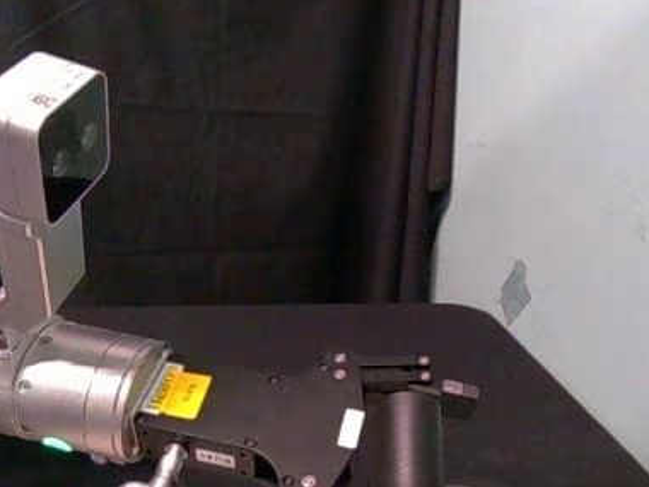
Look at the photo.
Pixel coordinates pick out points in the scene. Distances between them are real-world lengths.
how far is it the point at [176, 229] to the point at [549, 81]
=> about 0.618 m
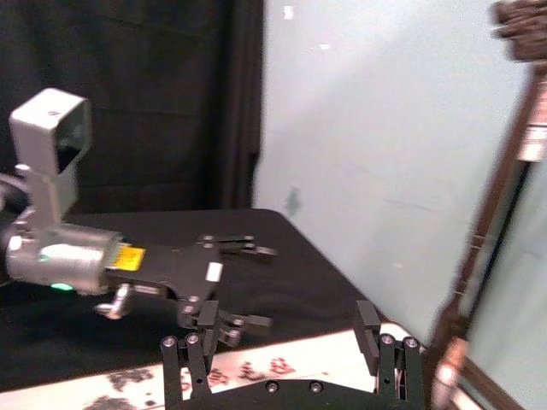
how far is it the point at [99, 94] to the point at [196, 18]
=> about 0.335 m
